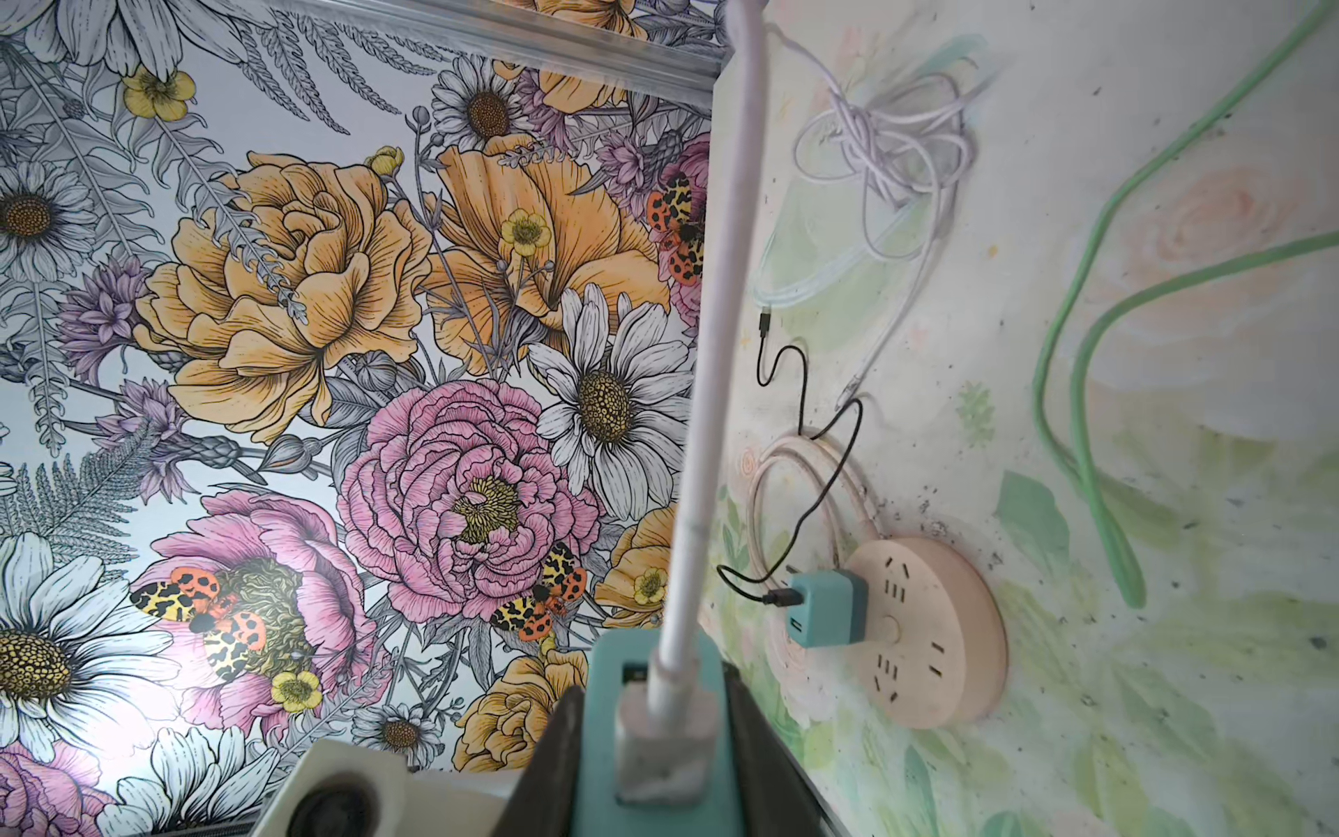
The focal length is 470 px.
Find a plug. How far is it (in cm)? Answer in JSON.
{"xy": [825, 620], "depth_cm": 29.5}
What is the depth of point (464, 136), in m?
0.627
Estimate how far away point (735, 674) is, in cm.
9.0
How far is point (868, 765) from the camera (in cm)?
34.2
